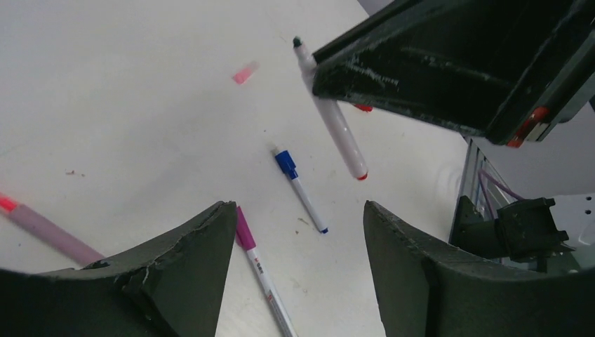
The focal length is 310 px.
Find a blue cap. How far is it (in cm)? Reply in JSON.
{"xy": [283, 159], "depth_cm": 34.2}
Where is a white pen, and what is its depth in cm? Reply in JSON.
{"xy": [329, 110], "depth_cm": 13.8}
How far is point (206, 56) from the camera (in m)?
0.343
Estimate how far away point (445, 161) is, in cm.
59.9
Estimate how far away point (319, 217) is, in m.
0.347
